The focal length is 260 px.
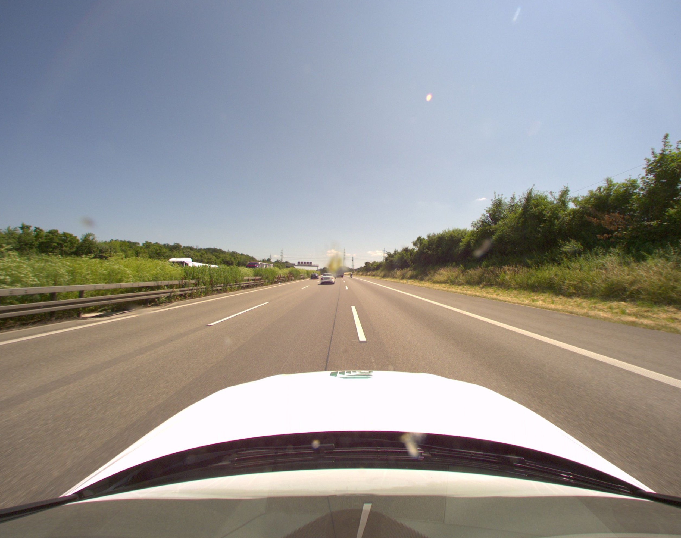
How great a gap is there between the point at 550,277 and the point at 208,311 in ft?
58.3

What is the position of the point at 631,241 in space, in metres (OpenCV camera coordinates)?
(15.54, -1.43, 13.63)

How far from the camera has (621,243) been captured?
45.0ft

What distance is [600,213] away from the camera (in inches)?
602

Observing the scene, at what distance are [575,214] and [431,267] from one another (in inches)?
781

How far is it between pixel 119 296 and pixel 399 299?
1263 centimetres

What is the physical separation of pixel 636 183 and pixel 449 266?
18.3 metres

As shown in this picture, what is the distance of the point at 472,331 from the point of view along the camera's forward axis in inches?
260

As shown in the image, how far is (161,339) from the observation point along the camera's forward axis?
6425 millimetres

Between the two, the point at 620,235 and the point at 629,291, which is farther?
the point at 620,235

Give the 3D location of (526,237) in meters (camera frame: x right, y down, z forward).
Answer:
(14.52, -2.44, 20.15)

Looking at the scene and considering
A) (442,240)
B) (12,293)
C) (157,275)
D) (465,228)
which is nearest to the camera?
(12,293)

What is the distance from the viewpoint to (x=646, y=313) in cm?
872

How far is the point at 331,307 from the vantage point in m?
11.3

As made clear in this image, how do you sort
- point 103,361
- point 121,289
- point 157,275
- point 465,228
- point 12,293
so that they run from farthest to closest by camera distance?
point 465,228 → point 157,275 → point 121,289 → point 12,293 → point 103,361

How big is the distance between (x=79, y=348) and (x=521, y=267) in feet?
73.3

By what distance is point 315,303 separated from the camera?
13434mm

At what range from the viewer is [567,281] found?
13312mm

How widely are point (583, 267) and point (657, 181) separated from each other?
5.26 m

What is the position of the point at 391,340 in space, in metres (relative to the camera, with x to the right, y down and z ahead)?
(1.14, 1.57, 5.81)

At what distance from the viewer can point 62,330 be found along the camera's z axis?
7.71 m

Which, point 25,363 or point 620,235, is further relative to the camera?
point 620,235

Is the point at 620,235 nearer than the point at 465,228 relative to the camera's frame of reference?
Yes
